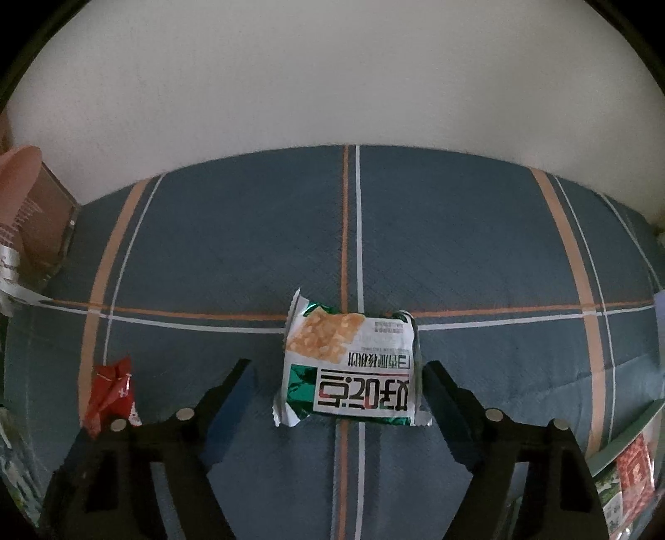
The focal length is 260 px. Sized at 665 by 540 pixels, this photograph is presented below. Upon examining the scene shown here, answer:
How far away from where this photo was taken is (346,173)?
179 mm

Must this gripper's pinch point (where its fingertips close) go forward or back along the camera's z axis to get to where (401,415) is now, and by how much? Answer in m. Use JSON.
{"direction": "back", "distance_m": 0.030}

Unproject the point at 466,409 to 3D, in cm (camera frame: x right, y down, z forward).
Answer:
(4.5, 4.0, 7.3)

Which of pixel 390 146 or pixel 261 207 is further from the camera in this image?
pixel 390 146

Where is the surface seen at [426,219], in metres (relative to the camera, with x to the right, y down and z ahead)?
(0.061, -0.050, 0.163)

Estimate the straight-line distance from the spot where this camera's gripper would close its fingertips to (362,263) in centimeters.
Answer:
6.0

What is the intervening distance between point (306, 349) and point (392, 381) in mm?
40

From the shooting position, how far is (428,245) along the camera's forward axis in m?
0.156

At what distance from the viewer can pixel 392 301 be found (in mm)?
143

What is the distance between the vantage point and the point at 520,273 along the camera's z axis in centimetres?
14.7

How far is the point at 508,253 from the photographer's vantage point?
153mm

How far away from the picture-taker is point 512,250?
6.05 inches

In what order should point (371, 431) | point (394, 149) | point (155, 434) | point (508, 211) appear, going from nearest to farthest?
point (155, 434)
point (371, 431)
point (508, 211)
point (394, 149)

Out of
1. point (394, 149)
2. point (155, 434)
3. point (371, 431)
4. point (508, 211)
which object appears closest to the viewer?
point (155, 434)

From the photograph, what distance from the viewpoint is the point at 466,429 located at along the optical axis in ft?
0.215

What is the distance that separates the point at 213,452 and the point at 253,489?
75 millimetres

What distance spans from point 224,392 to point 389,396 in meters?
0.068

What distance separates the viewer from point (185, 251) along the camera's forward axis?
16.0cm

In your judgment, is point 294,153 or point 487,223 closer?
point 487,223

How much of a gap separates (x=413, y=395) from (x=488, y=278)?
0.316 ft

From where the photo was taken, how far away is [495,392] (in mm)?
121

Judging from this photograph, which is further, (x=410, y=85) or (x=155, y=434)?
(x=410, y=85)

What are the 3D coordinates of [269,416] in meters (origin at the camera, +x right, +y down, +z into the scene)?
(-0.036, 0.067, 0.123)

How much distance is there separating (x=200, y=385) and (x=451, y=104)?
0.884 feet

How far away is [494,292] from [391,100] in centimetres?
16.0

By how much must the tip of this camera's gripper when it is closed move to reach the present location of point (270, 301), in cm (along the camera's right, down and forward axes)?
(-4.0, -3.1, 1.6)

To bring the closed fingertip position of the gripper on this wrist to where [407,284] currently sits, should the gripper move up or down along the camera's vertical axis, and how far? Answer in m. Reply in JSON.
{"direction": "up", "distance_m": 0.041}
